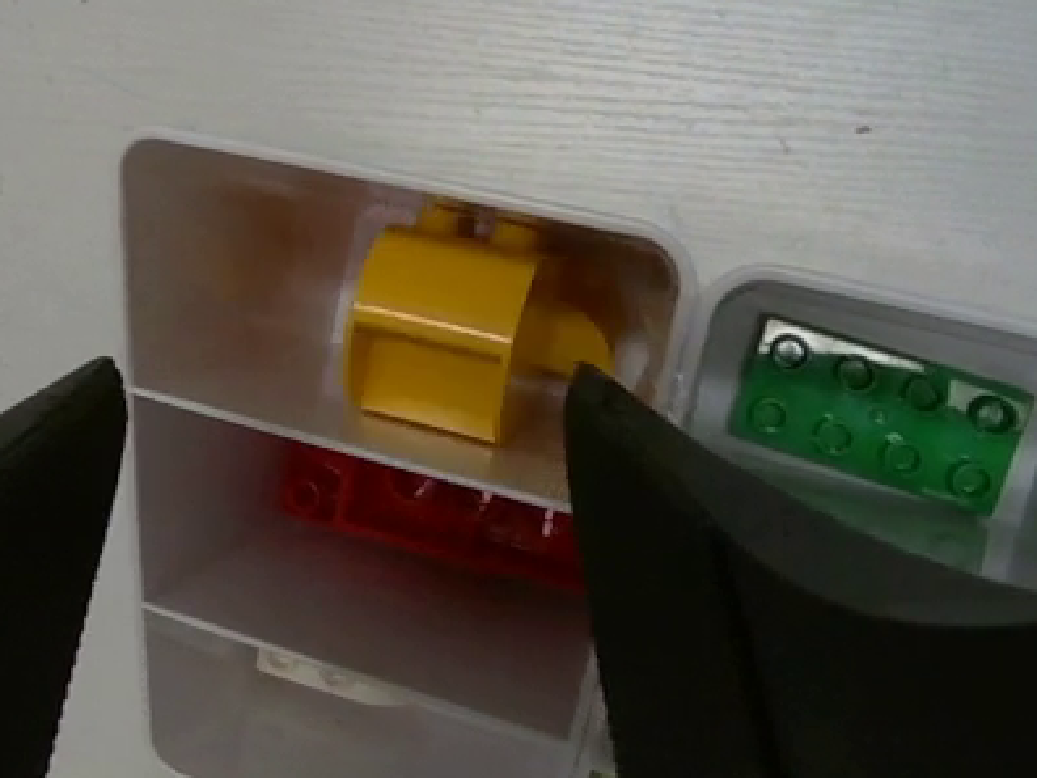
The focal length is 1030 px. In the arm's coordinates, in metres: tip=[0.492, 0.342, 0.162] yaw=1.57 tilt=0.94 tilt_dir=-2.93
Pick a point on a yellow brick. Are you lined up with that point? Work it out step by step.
Yellow brick: pixel (443, 333)
Going straight down, the gripper lands at: (427, 367)
Gap right in the image: about 0.005 m
Gap up in the image: about 0.007 m
Image right, in the arm's axes = (cos(yaw), sin(yaw)) = (cos(1.57), sin(1.57)) = (0.001, 1.000)
Image up, in the arm's axes = (-sin(yaw), cos(yaw)) = (-1.000, 0.001)
Move = gap right * image right + gap up * image up = 0.005 * (0.001, 1.000) + 0.007 * (-1.000, 0.001) = (-0.007, 0.005) m
Target = tip + move = (0.492, 0.342) + (-0.007, 0.005) = (0.485, 0.347) m
Distance to move = sqrt((-0.007)^2 + 0.005^2) = 0.009 m
Lined up (within 0.02 m)? 0.009 < 0.02, so yes
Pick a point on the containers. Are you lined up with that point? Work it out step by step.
Containers: pixel (179, 247)
Going straight down, the gripper lands at: (427, 367)
Gap right in the image: about -0.042 m
Gap up in the image: about 0.022 m
Image right, in the arm's axes = (cos(yaw), sin(yaw)) = (cos(1.57), sin(1.57)) = (0.001, 1.000)
Image up, in the arm's axes = (-sin(yaw), cos(yaw)) = (-1.000, 0.001)
Move = gap right * image right + gap up * image up = -0.042 * (0.001, 1.000) + 0.022 * (-1.000, 0.001) = (-0.022, -0.042) m
Target = tip + move = (0.492, 0.342) + (-0.022, -0.042) = (0.470, 0.300) m
Distance to move = sqrt((-0.022)^2 + (-0.042)^2) = 0.047 m
Lined up (within 0.02 m)? 0.047 >= 0.02, so no
